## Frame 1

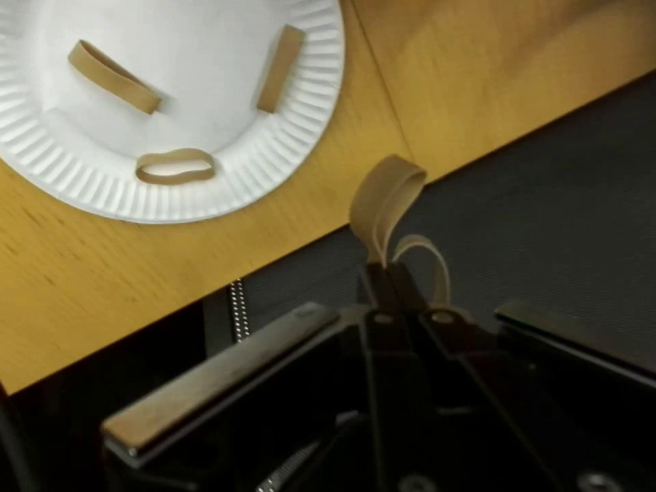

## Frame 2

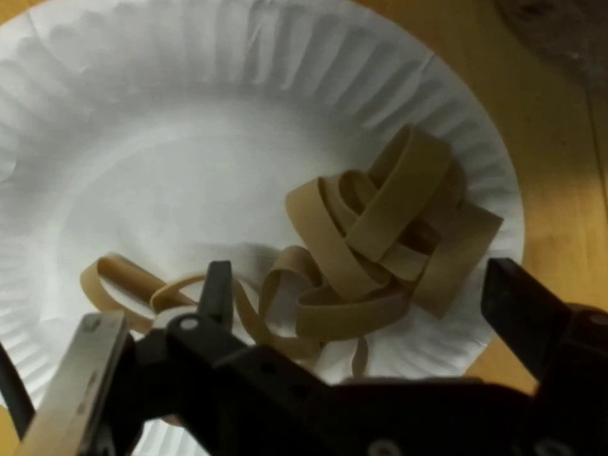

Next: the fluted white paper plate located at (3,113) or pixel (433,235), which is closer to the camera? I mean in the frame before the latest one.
fluted white paper plate located at (3,113)
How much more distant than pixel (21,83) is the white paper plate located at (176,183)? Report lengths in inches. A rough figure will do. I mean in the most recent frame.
1
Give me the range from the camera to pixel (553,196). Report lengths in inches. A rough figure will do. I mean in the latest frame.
7
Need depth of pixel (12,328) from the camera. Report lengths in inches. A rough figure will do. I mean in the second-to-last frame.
16
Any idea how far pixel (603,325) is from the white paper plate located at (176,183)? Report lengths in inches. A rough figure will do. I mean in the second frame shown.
5
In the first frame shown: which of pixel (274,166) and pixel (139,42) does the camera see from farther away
pixel (274,166)
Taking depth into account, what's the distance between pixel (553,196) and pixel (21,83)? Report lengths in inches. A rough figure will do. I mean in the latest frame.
7
